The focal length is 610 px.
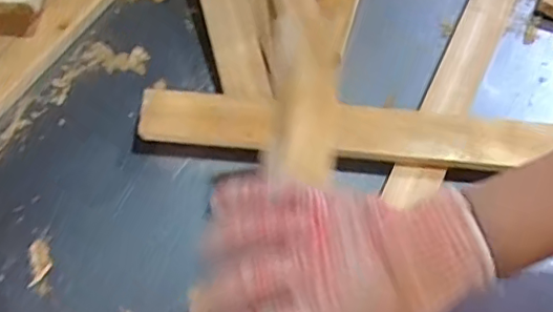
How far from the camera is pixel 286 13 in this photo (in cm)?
71.5

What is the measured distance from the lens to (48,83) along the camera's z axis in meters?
0.728

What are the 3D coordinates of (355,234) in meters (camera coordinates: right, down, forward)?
(0.048, 0.048, 0.370)

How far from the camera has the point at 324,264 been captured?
0.357 metres

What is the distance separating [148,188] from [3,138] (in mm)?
184

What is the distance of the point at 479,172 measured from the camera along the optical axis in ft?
2.033

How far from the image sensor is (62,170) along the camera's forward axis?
0.664 metres

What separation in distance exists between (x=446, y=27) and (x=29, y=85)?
0.504 meters

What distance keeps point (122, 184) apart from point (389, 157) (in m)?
0.282

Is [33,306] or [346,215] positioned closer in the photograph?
[346,215]

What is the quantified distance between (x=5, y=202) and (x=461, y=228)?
0.479m

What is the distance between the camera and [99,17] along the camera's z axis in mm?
775

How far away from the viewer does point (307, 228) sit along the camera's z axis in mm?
365

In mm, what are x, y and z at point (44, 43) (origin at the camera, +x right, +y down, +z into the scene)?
(-281, -136, 744)

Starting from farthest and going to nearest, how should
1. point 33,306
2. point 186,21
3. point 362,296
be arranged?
point 186,21 > point 33,306 > point 362,296

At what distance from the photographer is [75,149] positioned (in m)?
0.680

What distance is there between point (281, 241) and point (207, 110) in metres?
0.305

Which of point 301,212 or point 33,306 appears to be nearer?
point 301,212

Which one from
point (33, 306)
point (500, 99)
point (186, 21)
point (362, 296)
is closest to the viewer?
point (362, 296)

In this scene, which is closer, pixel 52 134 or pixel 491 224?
pixel 491 224

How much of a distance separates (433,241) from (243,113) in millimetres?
310

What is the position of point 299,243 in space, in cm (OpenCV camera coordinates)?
(1.4, 5.2, 36.2)

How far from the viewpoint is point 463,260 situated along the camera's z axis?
1.203 ft
